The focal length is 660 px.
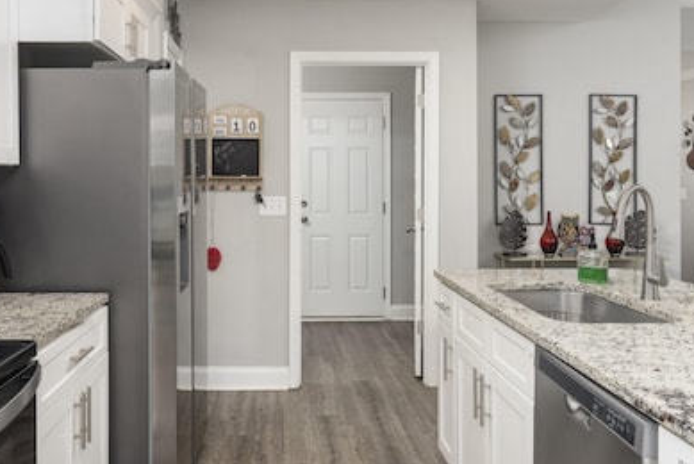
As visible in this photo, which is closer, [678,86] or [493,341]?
[493,341]

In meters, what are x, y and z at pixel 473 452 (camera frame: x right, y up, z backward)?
(0.45, -0.80, -2.50)

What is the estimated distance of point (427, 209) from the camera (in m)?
4.33

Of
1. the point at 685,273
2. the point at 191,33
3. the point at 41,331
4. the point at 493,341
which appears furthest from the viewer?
the point at 685,273

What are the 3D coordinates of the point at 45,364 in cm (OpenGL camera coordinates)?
(-81, -36, -174)

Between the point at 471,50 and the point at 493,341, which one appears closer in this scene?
the point at 493,341

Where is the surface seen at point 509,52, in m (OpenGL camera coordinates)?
(1.21, 1.35, -5.05)

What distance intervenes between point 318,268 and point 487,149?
6.56 ft

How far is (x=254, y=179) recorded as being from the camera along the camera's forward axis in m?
4.10

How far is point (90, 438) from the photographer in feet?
7.03

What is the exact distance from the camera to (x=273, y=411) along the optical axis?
12.5 ft

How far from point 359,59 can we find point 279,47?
1.69 ft

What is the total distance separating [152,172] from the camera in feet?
7.74

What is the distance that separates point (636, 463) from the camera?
1343 millimetres

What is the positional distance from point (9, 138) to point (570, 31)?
4164mm

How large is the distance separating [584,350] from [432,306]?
2786 millimetres

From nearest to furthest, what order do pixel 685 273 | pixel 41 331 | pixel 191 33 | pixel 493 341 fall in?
pixel 41 331 < pixel 493 341 < pixel 191 33 < pixel 685 273

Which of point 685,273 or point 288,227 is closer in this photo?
point 288,227

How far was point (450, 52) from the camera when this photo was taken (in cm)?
426

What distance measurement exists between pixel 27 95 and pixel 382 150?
163 inches

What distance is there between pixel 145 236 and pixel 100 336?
1.25 feet

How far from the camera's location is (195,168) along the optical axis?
9.42 ft

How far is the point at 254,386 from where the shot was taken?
419 centimetres
